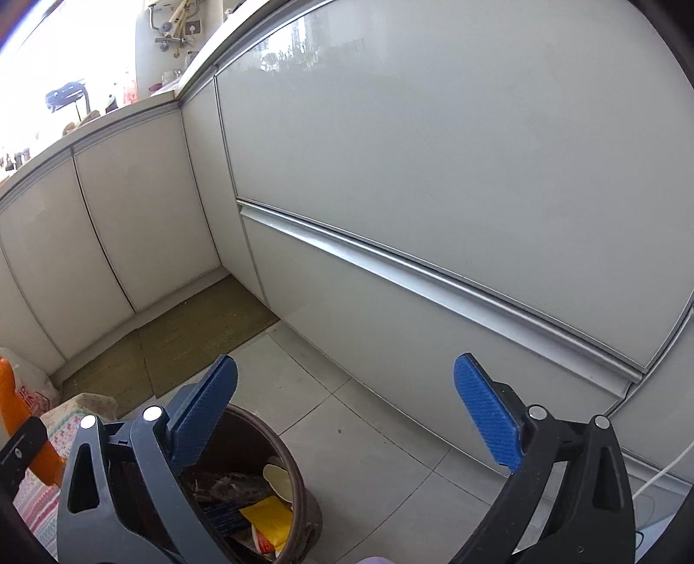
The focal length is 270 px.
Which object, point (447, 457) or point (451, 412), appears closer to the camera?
point (451, 412)

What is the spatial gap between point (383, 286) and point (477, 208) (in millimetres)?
163

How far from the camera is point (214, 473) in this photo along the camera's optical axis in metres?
0.335

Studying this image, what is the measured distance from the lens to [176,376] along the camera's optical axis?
658 millimetres

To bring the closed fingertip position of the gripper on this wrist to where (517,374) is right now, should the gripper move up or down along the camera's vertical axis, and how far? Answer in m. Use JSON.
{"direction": "down", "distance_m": 0.061}

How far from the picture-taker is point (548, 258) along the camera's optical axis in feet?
0.545

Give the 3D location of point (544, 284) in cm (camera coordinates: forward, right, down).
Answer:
(17.8, 16.3, 0.1)

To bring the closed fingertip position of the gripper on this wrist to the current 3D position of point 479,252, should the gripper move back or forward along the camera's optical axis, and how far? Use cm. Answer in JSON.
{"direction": "forward", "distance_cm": 8.6}

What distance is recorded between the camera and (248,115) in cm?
36.9

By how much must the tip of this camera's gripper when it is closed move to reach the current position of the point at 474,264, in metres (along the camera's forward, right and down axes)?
(0.095, 0.114, -0.054)

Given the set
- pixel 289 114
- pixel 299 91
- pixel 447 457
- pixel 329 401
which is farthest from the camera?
pixel 329 401

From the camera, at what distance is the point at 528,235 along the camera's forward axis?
17.2 centimetres

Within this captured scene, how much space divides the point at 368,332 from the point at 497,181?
0.297 meters

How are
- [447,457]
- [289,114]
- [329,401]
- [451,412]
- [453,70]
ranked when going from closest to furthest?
[453,70] < [289,114] < [451,412] < [447,457] < [329,401]

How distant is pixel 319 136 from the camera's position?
0.939 ft

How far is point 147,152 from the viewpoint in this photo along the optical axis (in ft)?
2.005

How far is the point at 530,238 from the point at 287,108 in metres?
0.325

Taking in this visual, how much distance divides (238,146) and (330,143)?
0.276 metres

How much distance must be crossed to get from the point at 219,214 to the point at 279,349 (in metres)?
0.436

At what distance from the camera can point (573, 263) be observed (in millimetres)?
150

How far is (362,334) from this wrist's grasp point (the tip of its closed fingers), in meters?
0.304

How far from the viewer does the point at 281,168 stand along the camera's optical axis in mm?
374

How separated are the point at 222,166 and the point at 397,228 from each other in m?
0.491

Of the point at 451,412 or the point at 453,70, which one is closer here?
the point at 453,70

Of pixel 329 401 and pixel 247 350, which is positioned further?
pixel 247 350

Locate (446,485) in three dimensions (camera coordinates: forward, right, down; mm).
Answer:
(392, 199, 403)

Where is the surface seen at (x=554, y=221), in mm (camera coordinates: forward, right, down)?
(150, 154, -45)
